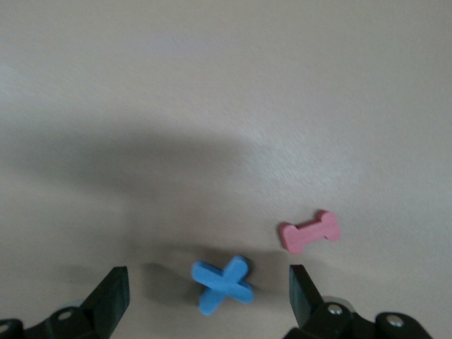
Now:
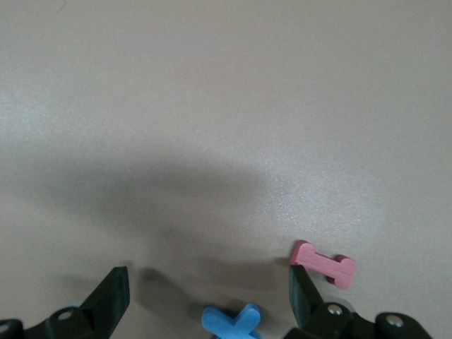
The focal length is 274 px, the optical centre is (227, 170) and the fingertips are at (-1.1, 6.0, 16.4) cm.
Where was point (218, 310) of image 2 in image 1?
[208, 264]
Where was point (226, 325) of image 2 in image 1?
[215, 276]
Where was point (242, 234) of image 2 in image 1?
[228, 191]
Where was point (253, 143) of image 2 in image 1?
[236, 101]
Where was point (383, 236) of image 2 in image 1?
[361, 188]
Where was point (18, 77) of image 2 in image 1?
out of view
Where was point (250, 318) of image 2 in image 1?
[238, 268]
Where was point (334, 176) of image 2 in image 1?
[315, 132]
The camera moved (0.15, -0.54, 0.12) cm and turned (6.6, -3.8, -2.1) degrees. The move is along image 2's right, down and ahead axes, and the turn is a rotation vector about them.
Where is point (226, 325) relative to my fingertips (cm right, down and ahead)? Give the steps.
Same point in image 1: (215, 276)
Lens distortion: small
With the camera's turn undone = (215, 276) rotated by (-6.6, 3.8, 2.1) degrees = (228, 314)
Shift in y = 314 − 325 = -11 px
Pixels from centre = 314 − 170 = 144 px
Depth = (focal length × move down − pixels from centre × move ahead) ÷ shift = (274 × (-0.54) − 144 × 0.12) ÷ (-11) = (-147.96 − 17.28) ÷ (-11) = -165.24 ÷ (-11) = 15.0 cm
Right of the camera = (x − centre x) × depth ÷ focal length = (226 − 227) × 15.0 ÷ 274 = -0.1 cm
Down from the camera = (y − centre y) × depth ÷ focal length = (325 − 170) × 15.0 ÷ 274 = 8.5 cm
Offset = (right, down, depth) − fingertips = (-0.1, 8.5, 15.0) − (-1.1, 6.0, 16.4) = (1.0, 2.5, -1.4) cm
If I closed now, would that point be between the fingertips? no
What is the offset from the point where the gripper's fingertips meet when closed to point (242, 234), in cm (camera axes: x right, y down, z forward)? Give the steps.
Same point in image 1: (228, 191)
Lens distortion: small
With the camera's turn undone = (228, 191) rotated by (-6.6, 3.8, 2.1) degrees = (245, 224)
Shift in y = 224 − 234 = -10 px
Pixels from centre = 224 − 170 = 54 px
Depth = (focal length × move down − pixels from centre × move ahead) ÷ shift = (274 × (-0.54) − 54 × 0.12) ÷ (-10) = (-147.96 − 6.48) ÷ (-10) = -154.44 ÷ (-10) = 15.4 cm
Right of the camera = (x − centre x) × depth ÷ focal length = (242 − 227) × 15.4 ÷ 274 = 0.8 cm
Down from the camera = (y − centre y) × depth ÷ focal length = (234 − 170) × 15.4 ÷ 274 = 3.6 cm
Offset = (right, down, depth) − fingertips = (0.8, 3.6, 15.4) − (-1.1, 6.0, 16.4) = (1.9, -2.4, -1.0) cm
If I closed now, would that point be between the fingertips? no
